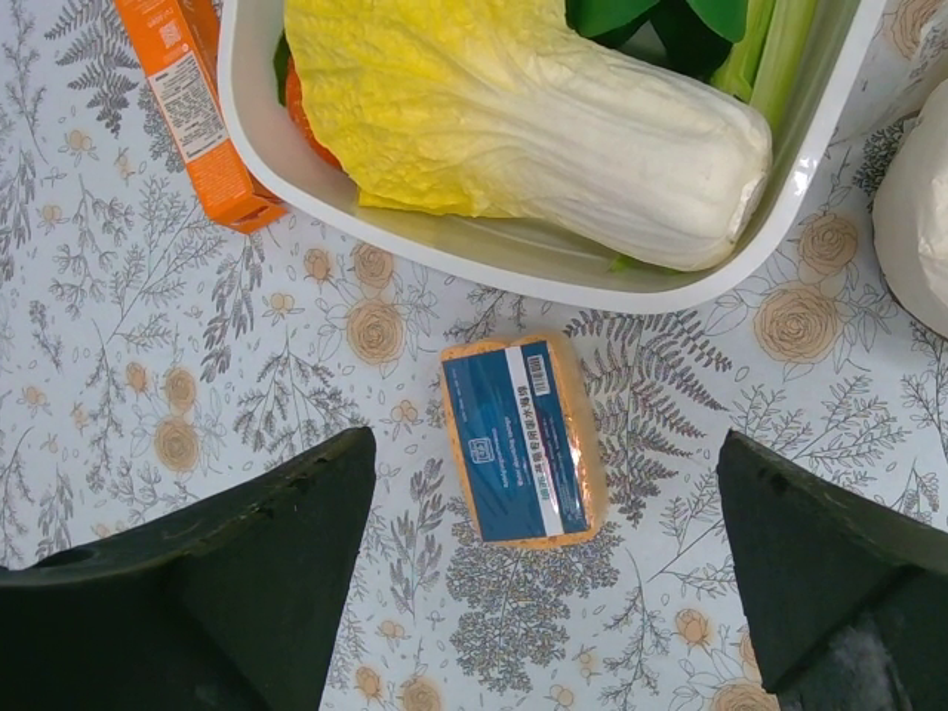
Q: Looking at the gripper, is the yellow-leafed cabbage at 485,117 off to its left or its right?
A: Left!
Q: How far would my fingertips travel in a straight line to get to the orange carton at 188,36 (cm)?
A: Close to 35.9 cm.
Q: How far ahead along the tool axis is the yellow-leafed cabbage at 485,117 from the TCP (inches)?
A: 6.2 in in the pointing direction.
